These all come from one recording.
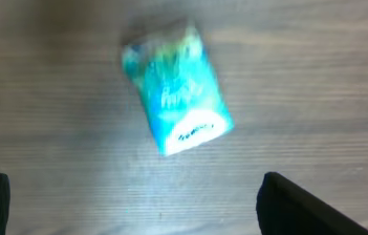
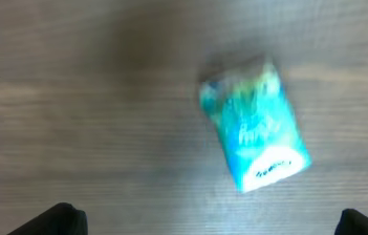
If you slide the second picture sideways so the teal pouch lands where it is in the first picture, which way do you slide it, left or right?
left

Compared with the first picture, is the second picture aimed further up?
yes

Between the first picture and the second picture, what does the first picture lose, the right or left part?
left

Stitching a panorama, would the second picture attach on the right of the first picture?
no

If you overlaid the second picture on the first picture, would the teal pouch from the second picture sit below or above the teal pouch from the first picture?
below

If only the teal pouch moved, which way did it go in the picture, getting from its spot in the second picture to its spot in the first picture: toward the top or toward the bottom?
toward the top

